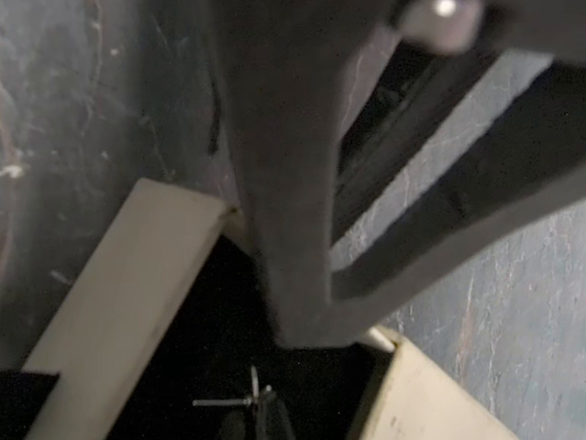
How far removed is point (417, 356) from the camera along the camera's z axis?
11.8cm

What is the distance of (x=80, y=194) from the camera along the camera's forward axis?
8.7 centimetres

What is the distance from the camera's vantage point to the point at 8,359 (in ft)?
0.274

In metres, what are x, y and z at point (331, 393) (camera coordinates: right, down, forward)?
(0.008, 0.034, 0.113)

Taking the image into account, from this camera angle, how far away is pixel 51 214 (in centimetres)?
8.4

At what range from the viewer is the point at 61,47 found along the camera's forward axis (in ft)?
0.262

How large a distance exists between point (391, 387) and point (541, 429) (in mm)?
242

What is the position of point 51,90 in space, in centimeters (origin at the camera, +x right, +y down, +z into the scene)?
(-4.2, -2.1, 8.0)

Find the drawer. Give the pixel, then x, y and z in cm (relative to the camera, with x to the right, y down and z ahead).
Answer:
(100,346), at (-3.1, 1.8, 7.9)

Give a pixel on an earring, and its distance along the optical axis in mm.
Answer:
[226,402], 95 mm

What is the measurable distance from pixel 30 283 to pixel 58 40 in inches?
1.56

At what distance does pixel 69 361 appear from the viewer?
0.081 meters

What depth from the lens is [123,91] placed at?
8.9 cm

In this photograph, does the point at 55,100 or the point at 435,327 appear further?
the point at 435,327

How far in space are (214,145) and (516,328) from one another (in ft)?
0.667

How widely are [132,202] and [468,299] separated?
159 millimetres

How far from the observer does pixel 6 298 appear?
8.1cm

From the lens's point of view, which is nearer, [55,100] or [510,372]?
[55,100]
